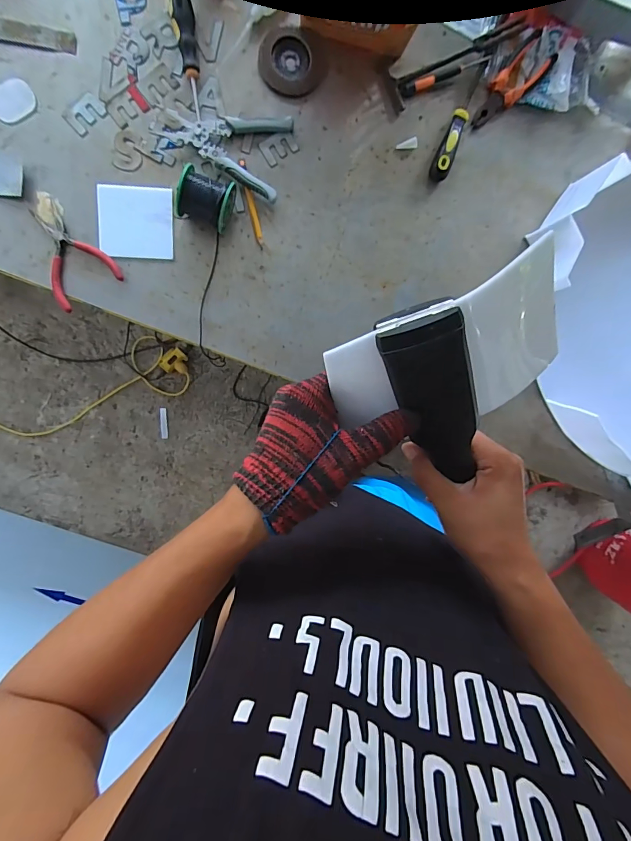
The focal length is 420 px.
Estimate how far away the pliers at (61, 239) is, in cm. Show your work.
Edge pixels: (37, 192), (70, 312)
Actual span across the line of sight ≈ 18.2 cm
Span in the image = sqrt((70 - 37)^2 + (312 - 192)^2) = 124 px
Distance = focal length * actual span / span in the image = 420 * 18.2 / 124 = 61.6 cm
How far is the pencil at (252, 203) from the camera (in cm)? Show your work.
Edge pixels: (240, 159), (262, 248)
Actual span across the line of sight ≈ 14.1 cm
Span in the image = sqrt((262 - 240)^2 + (248 - 159)^2) = 92 px
Distance = focal length * actual span / span in the image = 420 * 14.1 / 92 = 64.4 cm
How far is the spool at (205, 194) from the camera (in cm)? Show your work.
Edge pixels: (176, 187), (233, 210)
Actual span across the line of sight ≈ 8.9 cm
Span in the image = sqrt((233 - 176)^2 + (210 - 187)^2) = 61 px
Distance = focal length * actual span / span in the image = 420 * 8.9 / 61 = 61.3 cm
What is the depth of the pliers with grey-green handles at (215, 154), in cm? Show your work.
Edge pixels: (162, 131), (292, 131)
Actual span across the line of sight ≈ 19.2 cm
Span in the image = 292 - 162 = 130 px
Distance = focal length * actual span / span in the image = 420 * 19.2 / 130 = 62.0 cm
